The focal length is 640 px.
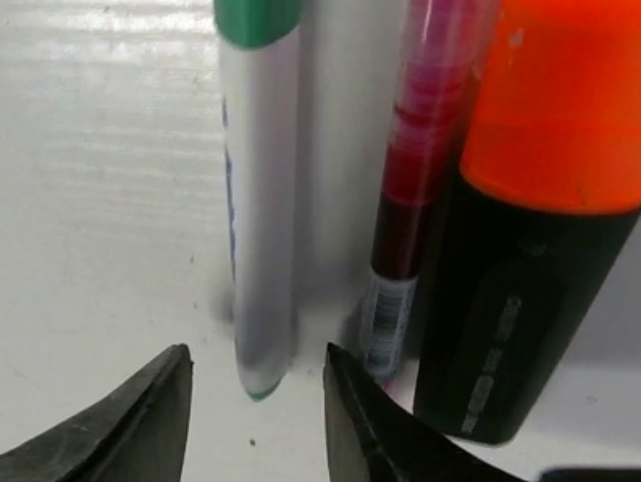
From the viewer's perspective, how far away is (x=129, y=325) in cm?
16.5

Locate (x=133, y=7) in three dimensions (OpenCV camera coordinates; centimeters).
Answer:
(-3.1, -3.8, 10.4)

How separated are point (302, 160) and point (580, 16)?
0.176 ft

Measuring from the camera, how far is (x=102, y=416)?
0.098m

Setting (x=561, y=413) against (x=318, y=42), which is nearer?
(x=318, y=42)

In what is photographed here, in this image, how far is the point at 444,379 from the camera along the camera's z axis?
13.0cm

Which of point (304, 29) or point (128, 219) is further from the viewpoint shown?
point (128, 219)

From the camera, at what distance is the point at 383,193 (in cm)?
11.0

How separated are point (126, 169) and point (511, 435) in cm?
10.0

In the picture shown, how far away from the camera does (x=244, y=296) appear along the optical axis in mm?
136

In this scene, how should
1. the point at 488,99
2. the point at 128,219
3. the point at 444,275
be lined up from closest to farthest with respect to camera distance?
the point at 488,99, the point at 444,275, the point at 128,219

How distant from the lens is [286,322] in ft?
0.474

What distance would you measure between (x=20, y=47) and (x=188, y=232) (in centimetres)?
4.8

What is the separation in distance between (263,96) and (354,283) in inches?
1.90

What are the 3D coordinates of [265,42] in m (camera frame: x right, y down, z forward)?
(-0.008, -0.029, 0.096)

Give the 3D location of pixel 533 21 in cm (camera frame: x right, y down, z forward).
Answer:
(2.5, -2.6, 7.9)

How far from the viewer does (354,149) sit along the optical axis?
11.3 centimetres

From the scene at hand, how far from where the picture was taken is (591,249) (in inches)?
3.82

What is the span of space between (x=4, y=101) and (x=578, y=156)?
0.104 metres

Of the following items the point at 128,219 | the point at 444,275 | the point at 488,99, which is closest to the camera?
the point at 488,99

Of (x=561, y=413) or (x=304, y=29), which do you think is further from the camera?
(x=561, y=413)

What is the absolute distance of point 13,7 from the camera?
0.355 ft
